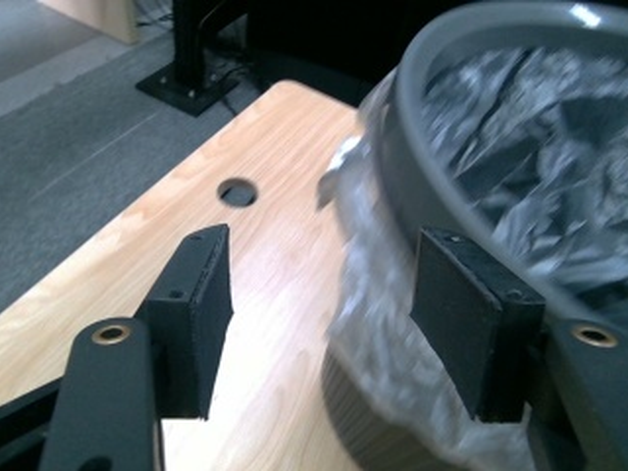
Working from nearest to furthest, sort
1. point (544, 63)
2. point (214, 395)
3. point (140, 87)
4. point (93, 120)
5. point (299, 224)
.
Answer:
point (544, 63) → point (214, 395) → point (299, 224) → point (93, 120) → point (140, 87)

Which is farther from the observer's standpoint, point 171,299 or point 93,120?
point 93,120

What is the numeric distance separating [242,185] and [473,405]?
18.11 inches

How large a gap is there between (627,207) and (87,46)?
2039 millimetres

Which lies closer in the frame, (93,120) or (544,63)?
(544,63)

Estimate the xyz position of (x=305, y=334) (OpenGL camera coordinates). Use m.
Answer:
(-0.009, -0.095, -0.409)

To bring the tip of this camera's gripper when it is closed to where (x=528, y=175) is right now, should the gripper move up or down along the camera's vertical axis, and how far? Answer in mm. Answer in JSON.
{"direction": "up", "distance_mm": 43}

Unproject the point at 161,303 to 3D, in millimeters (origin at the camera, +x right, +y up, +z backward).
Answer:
(-25, -11, -69)

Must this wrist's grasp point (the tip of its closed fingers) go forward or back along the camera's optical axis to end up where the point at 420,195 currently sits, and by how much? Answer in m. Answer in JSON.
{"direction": "forward", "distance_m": 0.044}

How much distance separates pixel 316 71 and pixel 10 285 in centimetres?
116.3

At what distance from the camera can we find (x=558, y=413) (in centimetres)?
6.8

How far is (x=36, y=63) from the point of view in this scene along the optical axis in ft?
5.322

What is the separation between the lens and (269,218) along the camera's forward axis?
49.0 centimetres

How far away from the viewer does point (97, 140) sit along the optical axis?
1416 mm

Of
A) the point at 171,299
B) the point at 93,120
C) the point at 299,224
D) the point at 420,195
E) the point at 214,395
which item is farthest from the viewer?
the point at 93,120

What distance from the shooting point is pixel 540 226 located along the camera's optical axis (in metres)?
0.262

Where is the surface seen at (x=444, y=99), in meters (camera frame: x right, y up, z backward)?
(0.072, 0.076, -0.242)

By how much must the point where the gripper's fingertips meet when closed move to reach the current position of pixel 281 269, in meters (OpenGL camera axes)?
(-0.037, -0.029, -0.336)

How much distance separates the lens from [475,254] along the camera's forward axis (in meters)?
0.089

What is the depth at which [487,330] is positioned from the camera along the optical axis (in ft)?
0.245

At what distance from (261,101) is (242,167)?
0.478ft

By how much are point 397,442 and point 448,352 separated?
0.216 meters

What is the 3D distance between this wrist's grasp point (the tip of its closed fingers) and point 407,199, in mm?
65

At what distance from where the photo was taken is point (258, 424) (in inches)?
13.82

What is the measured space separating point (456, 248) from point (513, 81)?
8.17 inches

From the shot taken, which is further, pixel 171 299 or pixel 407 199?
pixel 407 199

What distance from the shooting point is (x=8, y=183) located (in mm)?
1241
